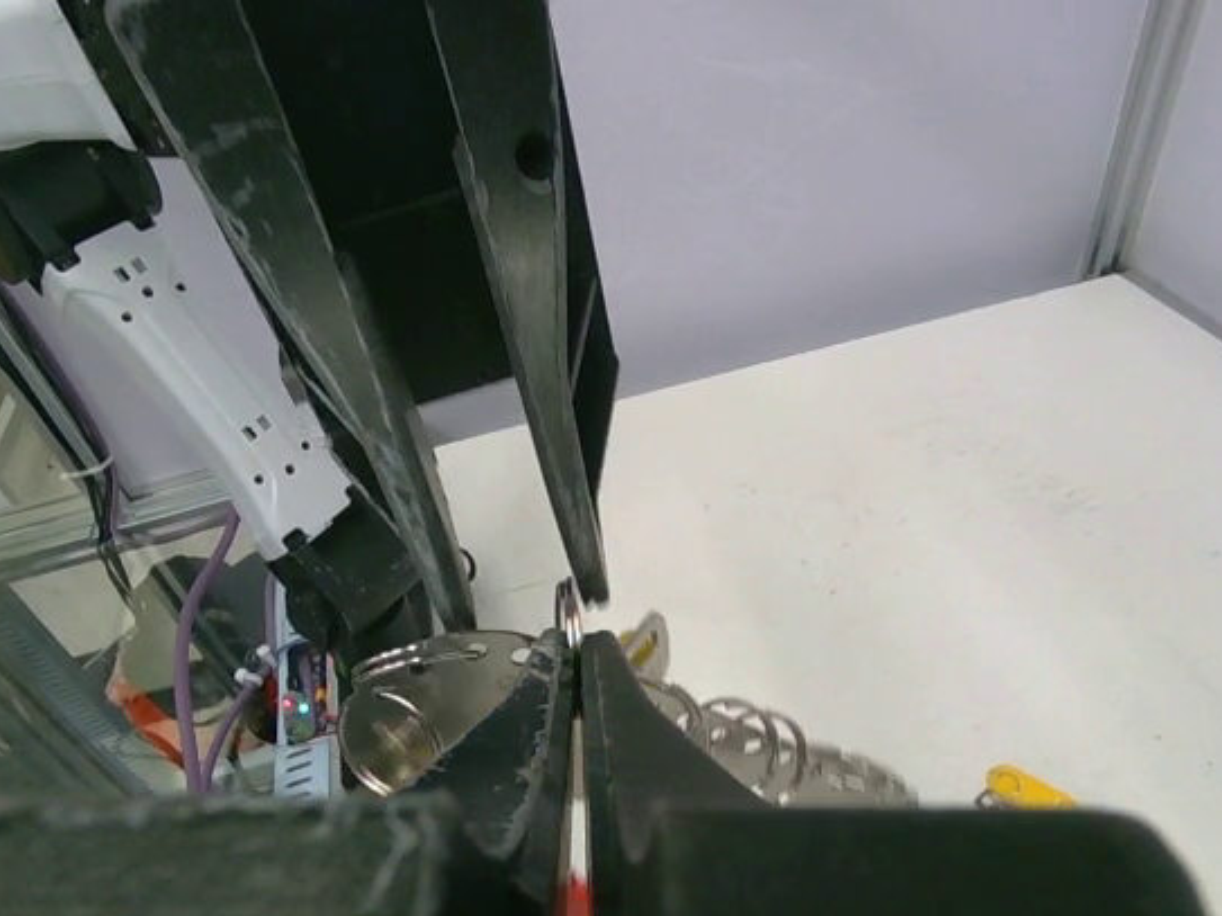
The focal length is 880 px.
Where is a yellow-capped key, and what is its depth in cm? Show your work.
Position in the image: (1013, 786)
Edge pixels: (985, 784), (1062, 790)
Size in pixels = sqrt((1062 - 985)^2 + (790 - 784)^2) = 77 px
Real size: about 4.1 cm
Distance from the camera = focal length * real size / size in pixels = 880 * 4.1 / 77 = 46.9 cm
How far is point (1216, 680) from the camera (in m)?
0.520
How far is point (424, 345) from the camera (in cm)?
20.1
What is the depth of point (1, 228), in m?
0.431
